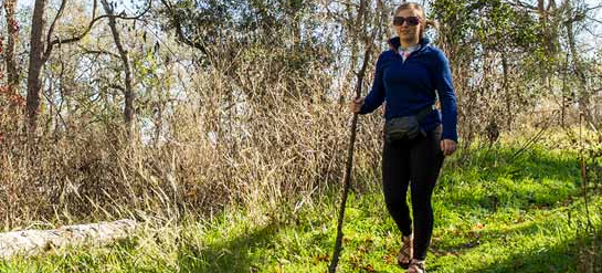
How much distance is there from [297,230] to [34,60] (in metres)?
13.0

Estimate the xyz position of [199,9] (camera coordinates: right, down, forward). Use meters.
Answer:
(-2.28, -2.85, 17.85)

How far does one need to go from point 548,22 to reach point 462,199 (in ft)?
22.5

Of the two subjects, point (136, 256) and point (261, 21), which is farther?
point (261, 21)

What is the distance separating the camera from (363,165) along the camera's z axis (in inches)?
359

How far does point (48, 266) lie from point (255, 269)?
1.63 meters

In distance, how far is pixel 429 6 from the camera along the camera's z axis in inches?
606

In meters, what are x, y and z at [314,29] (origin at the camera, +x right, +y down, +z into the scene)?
(0.24, -2.20, 16.74)

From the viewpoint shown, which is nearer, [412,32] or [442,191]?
[412,32]

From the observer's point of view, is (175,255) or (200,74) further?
(200,74)

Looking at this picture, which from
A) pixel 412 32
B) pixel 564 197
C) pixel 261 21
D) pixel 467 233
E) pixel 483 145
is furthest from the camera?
pixel 261 21

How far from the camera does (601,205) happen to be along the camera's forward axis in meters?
6.10

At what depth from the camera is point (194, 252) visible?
6571 millimetres

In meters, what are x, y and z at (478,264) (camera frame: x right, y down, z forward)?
(1.31, 0.96, 6.33)

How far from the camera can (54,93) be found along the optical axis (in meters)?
26.0

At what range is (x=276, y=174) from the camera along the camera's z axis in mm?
8392

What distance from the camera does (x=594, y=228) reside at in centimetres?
578

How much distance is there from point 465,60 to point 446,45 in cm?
36

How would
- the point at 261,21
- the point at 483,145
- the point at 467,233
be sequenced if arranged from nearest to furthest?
1. the point at 467,233
2. the point at 483,145
3. the point at 261,21

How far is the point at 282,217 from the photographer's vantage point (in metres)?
7.49

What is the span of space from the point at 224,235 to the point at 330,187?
214 centimetres

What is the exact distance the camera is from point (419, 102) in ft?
18.9

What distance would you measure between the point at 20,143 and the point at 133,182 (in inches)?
143
